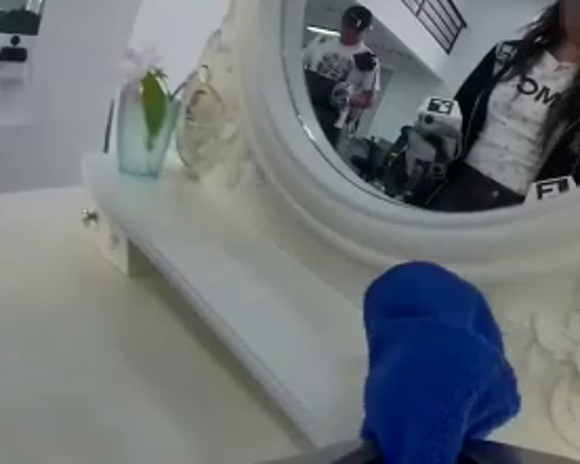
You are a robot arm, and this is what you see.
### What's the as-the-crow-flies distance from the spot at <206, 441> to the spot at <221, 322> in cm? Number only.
10.0

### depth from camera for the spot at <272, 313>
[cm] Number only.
25.9

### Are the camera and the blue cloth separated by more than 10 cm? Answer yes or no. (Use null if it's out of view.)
No

